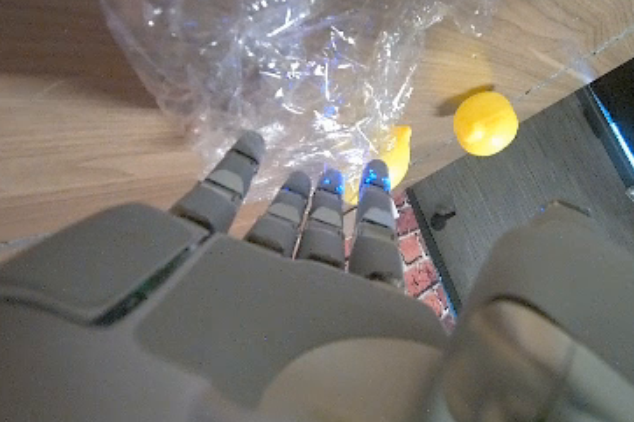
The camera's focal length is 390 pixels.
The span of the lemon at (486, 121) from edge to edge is 5.8 centimeters.
